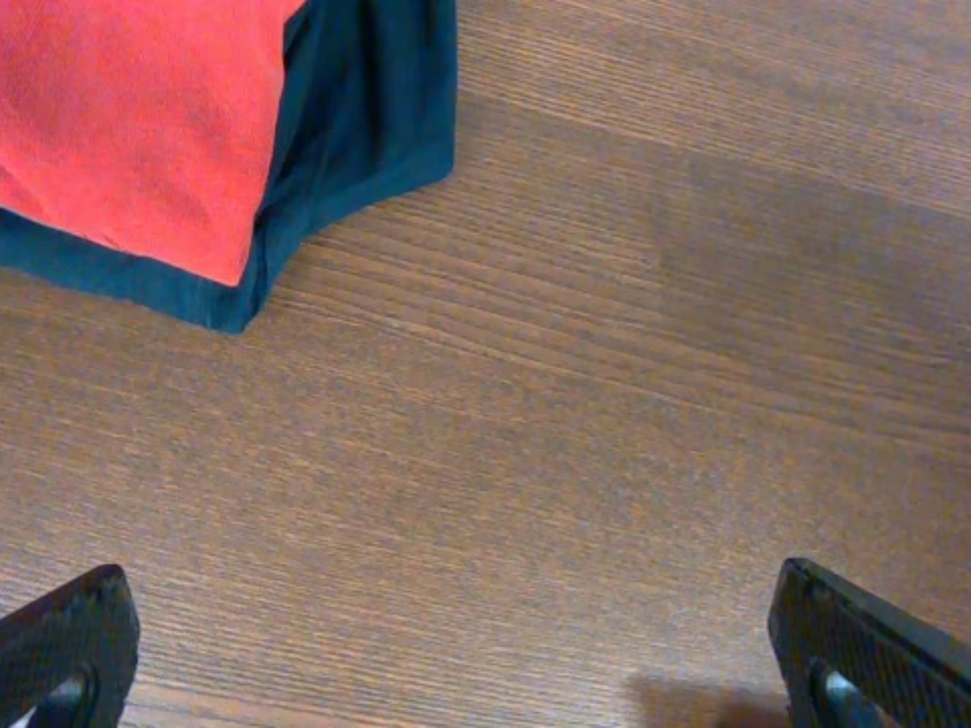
For the fingers to point straight at the navy garment @ (x=369, y=89), how much horizontal and vertical travel is needed? Answer in a sentence.
Answer:
Go 3 cm left and 6 cm up.
Is the red garment @ (x=85, y=108) to the gripper's left or to its right? Answer in a sentence.
Answer:
The answer is left.
How much reach is still needed along the approach axis to get level with the red garment @ (x=85, y=108)? Tell me briefly.
Answer:
Around 10 cm to go.
What's the gripper-frame vertical offset between the gripper's line and the red garment @ (x=85, y=108)? Answer in a sentence.
Answer:
Nudge it 6 cm up.
What's the range from the camera to the navy garment @ (x=369, y=89)? Answer in a sentence.
Answer:
The depth is 25 cm.
